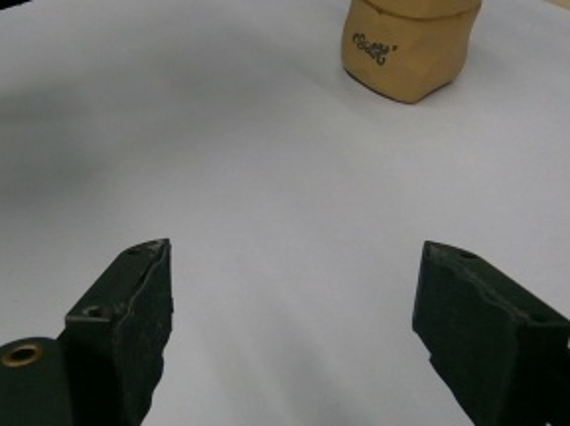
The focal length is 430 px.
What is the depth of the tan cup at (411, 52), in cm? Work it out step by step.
True size ≈ 8.1 cm
Opposite edges: (342, 52), (466, 52)
Size in the image = 466 - 342 = 124 px
Distance = focal length × true size / size in the image = 430 × 8.1 / 124 = 28.1 cm
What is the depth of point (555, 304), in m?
0.192
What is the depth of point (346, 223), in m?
0.235
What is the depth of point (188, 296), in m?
0.218
